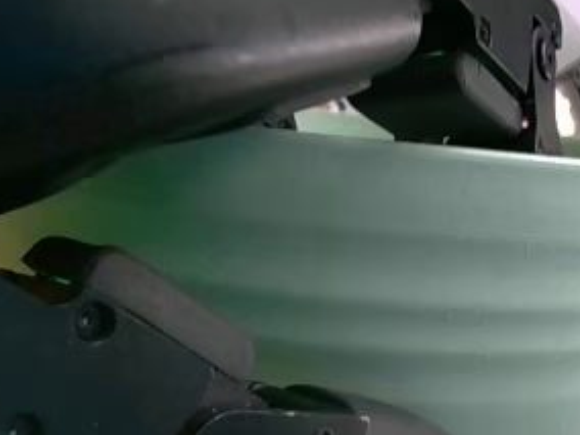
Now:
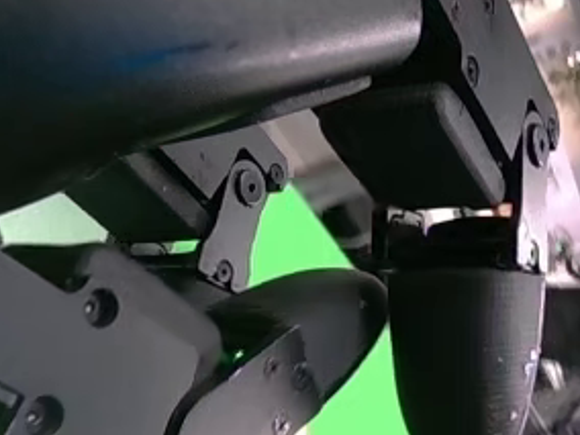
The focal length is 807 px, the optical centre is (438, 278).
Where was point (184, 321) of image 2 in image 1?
on the gripper
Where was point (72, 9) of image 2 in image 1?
on the gripper
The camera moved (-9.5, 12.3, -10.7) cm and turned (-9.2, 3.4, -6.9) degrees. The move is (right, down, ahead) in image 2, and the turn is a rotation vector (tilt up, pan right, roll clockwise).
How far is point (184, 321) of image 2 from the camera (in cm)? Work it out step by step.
In image 1: it moves with the camera, so can't triangulate
Estimated depth ~ 11.1 cm
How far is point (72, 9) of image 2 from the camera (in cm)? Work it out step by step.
In image 1: it moves with the camera, so can't triangulate
Estimated depth ~ 7.0 cm
